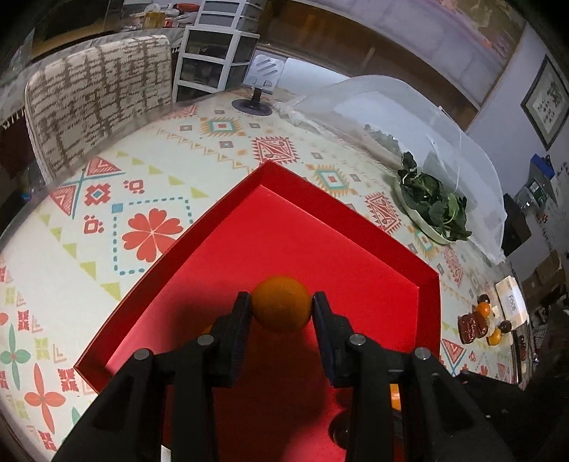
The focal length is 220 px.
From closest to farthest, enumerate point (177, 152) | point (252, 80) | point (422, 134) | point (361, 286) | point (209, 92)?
point (361, 286)
point (177, 152)
point (252, 80)
point (422, 134)
point (209, 92)

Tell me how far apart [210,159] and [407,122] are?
0.468 metres

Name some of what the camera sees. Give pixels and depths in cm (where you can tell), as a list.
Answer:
- clear dome cover (409, 117)
- white tissue pack (512, 302)
- patterned tablecloth (149, 227): 15.9 cm
- red tray (340, 227): 22.4 cm

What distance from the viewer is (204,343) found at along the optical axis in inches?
2.99

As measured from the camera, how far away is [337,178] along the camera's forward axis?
304 millimetres

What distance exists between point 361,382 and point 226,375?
45 millimetres

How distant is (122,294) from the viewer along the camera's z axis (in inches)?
4.77

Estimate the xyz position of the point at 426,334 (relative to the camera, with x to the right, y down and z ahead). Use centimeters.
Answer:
(14.4, 9.4, 17.0)

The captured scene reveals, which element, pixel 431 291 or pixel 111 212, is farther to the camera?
pixel 431 291

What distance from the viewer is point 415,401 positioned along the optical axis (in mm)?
47

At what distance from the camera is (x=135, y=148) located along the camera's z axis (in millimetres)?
205

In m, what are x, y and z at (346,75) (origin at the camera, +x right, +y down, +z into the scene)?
(0.417, -1.086, 1.085)

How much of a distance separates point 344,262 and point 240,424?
16.9 centimetres

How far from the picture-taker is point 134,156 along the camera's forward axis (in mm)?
197

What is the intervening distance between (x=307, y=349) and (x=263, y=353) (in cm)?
3.3

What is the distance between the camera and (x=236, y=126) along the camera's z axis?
0.300m

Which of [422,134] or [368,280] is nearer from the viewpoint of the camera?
[368,280]

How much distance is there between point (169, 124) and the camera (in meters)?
0.253
